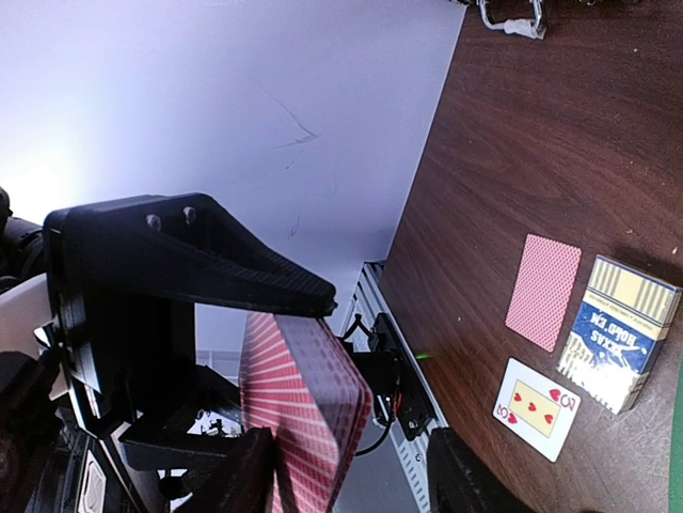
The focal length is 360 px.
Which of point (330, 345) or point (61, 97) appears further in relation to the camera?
point (61, 97)

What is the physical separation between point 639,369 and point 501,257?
0.597 ft

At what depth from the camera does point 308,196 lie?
0.562m

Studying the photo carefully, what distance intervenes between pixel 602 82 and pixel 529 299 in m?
0.196

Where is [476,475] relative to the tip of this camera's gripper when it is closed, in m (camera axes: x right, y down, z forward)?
(0.027, -0.006, -0.027)

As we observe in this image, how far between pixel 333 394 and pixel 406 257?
45.2cm

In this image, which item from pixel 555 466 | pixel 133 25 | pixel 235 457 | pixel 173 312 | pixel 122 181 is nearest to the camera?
pixel 235 457

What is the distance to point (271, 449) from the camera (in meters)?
0.084

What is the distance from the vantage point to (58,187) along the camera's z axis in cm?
44.8

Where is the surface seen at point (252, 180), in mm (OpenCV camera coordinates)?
(-142, -111, 527)

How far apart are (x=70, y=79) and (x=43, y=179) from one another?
6.73 inches

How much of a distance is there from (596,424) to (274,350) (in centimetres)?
24.9

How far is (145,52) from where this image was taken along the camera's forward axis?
385 mm

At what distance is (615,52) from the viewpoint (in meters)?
0.200

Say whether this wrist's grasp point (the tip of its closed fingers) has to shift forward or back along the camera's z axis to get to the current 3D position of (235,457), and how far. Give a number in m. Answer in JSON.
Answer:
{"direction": "back", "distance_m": 0.018}

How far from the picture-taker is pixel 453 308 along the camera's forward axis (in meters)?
0.398

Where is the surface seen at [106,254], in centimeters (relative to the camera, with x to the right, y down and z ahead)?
(-7.5, 0.0, 9.6)

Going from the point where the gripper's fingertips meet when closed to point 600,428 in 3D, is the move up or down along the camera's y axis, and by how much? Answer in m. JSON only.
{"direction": "down", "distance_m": 0.073}

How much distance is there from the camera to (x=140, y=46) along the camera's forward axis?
378 mm

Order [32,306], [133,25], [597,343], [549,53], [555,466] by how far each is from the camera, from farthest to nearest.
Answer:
[133,25], [549,53], [555,466], [597,343], [32,306]

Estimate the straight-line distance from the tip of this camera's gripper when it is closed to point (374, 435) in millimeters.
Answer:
510

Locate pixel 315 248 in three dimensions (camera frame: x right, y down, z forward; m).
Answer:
(-0.054, -0.009, 0.618)

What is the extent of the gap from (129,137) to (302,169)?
26.8 centimetres

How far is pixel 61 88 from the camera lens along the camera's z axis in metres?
0.370

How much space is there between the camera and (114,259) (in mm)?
96

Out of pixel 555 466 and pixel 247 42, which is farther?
pixel 247 42

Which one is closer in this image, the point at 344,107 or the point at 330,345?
the point at 330,345
